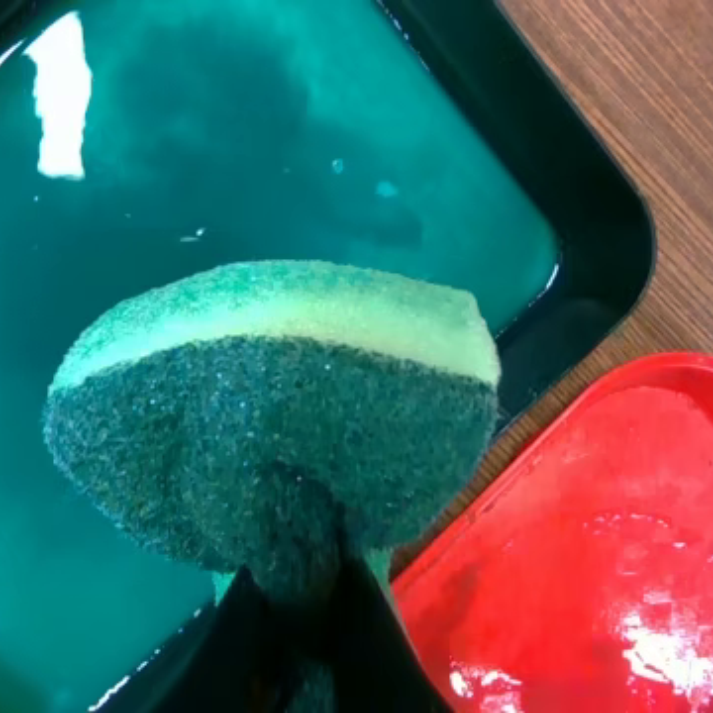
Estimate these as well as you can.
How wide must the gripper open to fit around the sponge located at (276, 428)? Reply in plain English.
About 5.4 cm.
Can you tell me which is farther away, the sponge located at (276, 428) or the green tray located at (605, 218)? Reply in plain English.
It would be the green tray.
